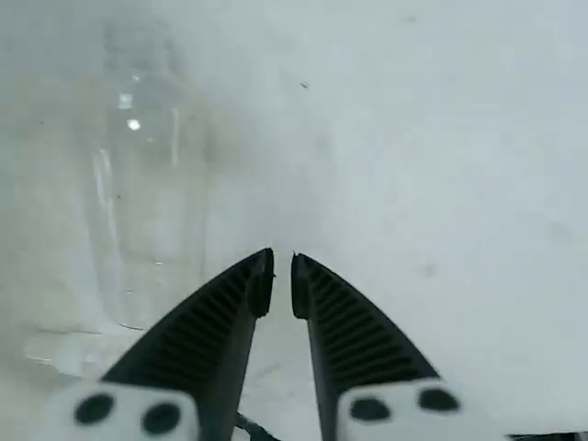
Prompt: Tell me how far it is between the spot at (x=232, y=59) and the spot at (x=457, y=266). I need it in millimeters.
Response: Around 124 mm, point to point.

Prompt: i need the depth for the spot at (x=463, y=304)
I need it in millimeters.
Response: Close to 190 mm.

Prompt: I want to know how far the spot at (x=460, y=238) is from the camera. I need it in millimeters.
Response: Around 172 mm.

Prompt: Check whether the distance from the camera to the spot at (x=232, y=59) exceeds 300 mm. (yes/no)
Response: no

